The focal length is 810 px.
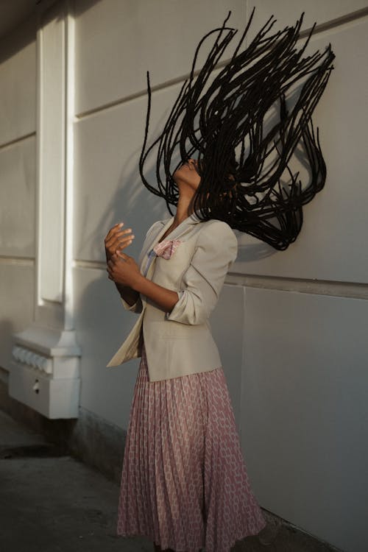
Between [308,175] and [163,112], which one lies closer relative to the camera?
[308,175]

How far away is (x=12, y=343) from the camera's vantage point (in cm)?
714

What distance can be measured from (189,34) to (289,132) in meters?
1.36

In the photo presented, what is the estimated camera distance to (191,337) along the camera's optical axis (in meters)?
2.97

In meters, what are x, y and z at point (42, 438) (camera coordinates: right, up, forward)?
(-1.11, -1.27, 6.37)

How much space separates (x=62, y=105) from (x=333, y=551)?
3914 mm

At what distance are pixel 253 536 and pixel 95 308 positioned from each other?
7.47ft

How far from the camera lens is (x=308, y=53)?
10.8ft

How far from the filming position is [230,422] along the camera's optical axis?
300 centimetres

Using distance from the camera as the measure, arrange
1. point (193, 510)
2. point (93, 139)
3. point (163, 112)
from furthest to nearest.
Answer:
point (93, 139) > point (163, 112) > point (193, 510)

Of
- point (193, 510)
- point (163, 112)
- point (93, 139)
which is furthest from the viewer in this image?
point (93, 139)

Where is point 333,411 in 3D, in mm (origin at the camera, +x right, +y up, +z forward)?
(592, -540, 3221)

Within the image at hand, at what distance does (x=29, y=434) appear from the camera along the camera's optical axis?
653cm

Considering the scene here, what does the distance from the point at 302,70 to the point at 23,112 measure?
4.09m

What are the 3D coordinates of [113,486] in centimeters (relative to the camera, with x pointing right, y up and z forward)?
(-44, -132, 508)

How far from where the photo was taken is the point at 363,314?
306 centimetres

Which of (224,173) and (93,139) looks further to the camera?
(93,139)

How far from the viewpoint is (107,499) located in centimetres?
485

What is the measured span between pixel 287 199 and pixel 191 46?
57.1 inches

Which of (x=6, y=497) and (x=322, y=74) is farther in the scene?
(x=6, y=497)

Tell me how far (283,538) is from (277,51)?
204cm

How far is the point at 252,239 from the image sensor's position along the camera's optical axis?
12.1 feet

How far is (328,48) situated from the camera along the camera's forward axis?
3176mm
